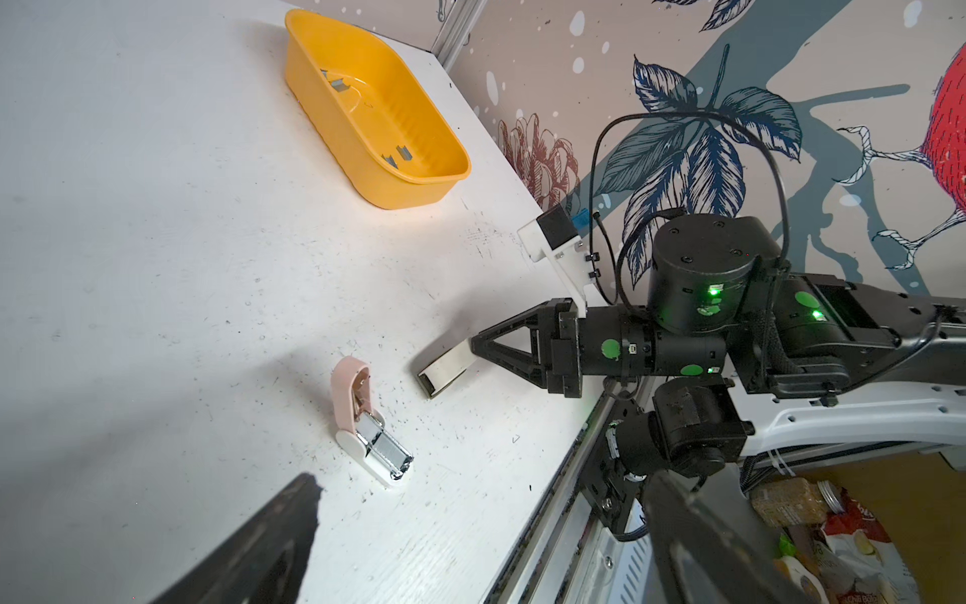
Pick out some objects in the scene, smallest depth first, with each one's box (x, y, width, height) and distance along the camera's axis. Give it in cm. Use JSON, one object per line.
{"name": "pink and white stapler", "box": [331, 356, 82, 131], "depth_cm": 25.1}
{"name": "yellow plastic bin", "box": [285, 10, 186, 199], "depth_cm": 48.8}
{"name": "red snack bag", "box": [815, 490, 105, 114], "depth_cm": 51.3}
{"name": "plastic jar", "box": [750, 477, 95, 50], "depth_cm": 55.7}

